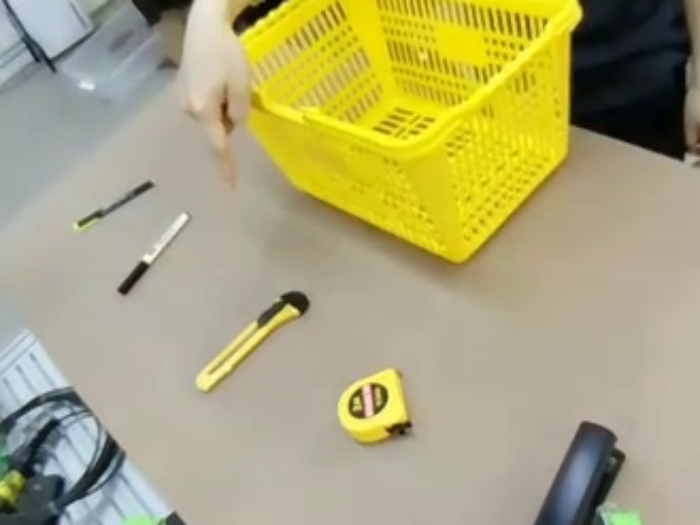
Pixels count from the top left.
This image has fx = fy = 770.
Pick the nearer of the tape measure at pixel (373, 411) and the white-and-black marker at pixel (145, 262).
The tape measure

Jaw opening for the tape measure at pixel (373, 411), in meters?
0.061 meters

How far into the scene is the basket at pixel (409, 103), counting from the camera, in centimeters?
96.8 centimeters

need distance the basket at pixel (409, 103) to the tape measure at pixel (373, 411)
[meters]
0.463 meters

